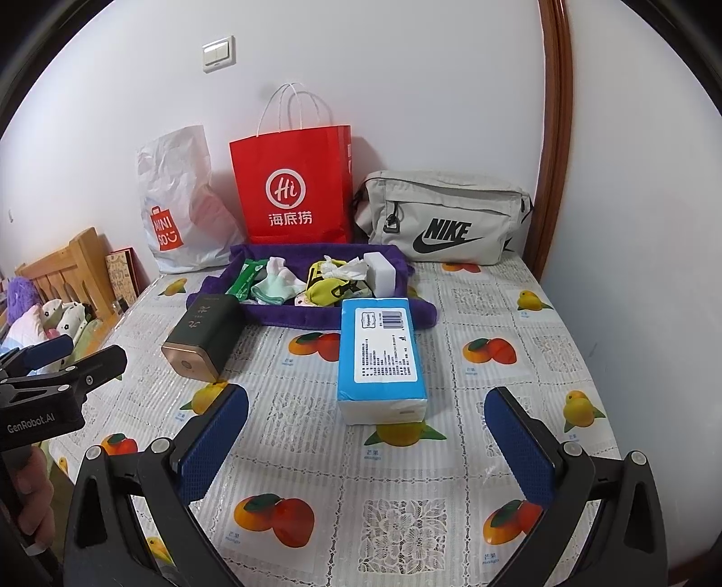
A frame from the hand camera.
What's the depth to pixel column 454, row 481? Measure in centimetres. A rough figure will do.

It's about 23 centimetres away.

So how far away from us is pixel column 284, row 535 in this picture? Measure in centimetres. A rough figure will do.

It's 19 centimetres away.

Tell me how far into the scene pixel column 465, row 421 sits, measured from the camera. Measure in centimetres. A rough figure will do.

Maybe 28 centimetres.

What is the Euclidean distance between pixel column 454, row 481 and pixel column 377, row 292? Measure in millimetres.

approx 291 millimetres

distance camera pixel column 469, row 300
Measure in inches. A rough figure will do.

I'd say 18 inches.

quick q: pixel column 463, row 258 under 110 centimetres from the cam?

yes

